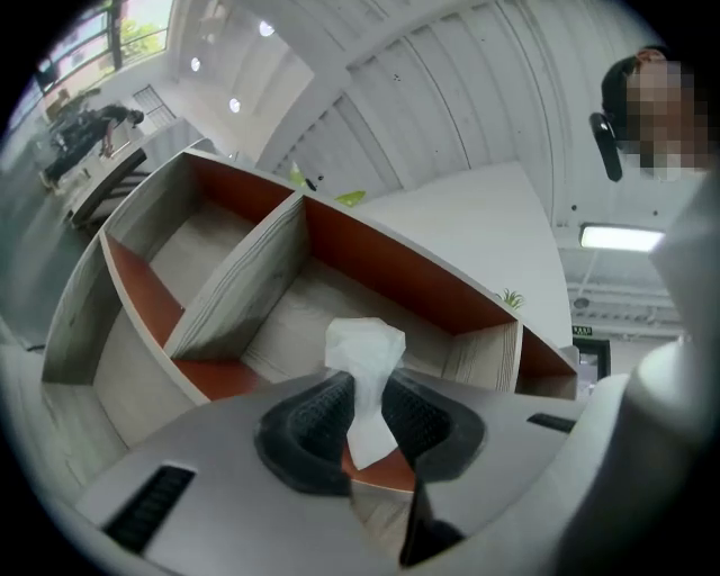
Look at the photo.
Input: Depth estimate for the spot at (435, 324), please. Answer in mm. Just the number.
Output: 283
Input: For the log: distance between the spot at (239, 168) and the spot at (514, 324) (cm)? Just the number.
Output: 41.4
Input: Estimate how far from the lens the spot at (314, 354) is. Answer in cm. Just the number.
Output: 23.0
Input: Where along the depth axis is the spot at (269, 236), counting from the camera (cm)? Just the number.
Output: 15.3
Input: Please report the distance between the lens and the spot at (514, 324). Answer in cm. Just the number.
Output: 16.8
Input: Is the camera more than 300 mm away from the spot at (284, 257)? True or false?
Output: False.
